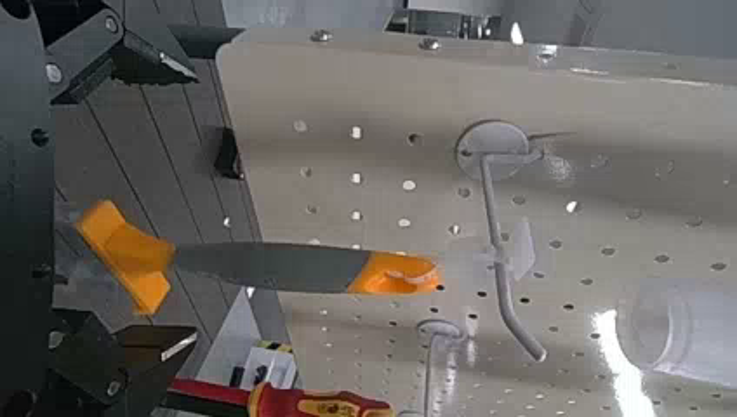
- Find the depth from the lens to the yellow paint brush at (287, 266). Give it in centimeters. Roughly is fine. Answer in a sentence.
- Judging by eye, the yellow paint brush at (287, 266) is 15 cm from the camera.
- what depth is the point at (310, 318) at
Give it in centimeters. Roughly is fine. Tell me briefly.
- The point at (310, 318) is at a depth of 32 cm.
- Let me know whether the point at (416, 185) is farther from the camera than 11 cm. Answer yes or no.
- yes
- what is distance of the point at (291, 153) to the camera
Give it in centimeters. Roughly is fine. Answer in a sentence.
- Relative to the camera, the point at (291, 153) sits at a depth of 20 cm.
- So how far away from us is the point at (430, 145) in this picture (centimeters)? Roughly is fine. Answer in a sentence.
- From the lens, the point at (430, 145) is about 19 cm away.
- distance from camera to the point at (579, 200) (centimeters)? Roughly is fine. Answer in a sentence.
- The range from the camera to the point at (579, 200) is 19 cm.
